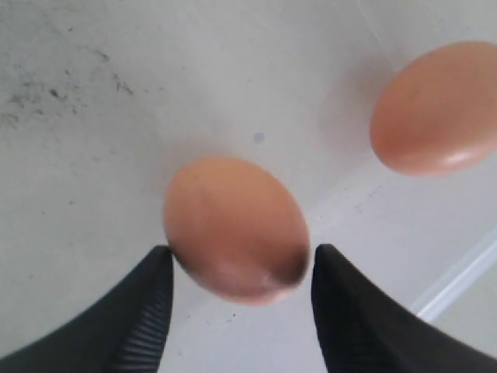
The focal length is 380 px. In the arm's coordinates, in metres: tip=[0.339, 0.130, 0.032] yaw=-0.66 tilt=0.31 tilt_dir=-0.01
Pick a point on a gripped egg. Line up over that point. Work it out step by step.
Gripped egg: pixel (234, 225)
Spot straight below the gripper: (245, 271)
Gap right in the image: about -0.007 m
Gap up in the image: about 0.019 m
Image right, in the arm's axes = (cos(yaw), sin(yaw)) = (cos(-0.66), sin(-0.66)) = (0.790, -0.613)
Image up, in the arm's axes = (-sin(yaw), cos(yaw)) = (0.613, 0.790)
Move = gap right * image right + gap up * image up = -0.007 * (0.790, -0.613) + 0.019 * (0.613, 0.790) = (0.006, 0.019) m
Goal = tip + move = (0.339, 0.130) + (0.006, 0.019) = (0.345, 0.149) m
Distance to move = sqrt(0.006^2 + 0.019^2) = 0.01992 m
Lined up already (within 0.02 m)? 0.01992 < 0.02, so yes
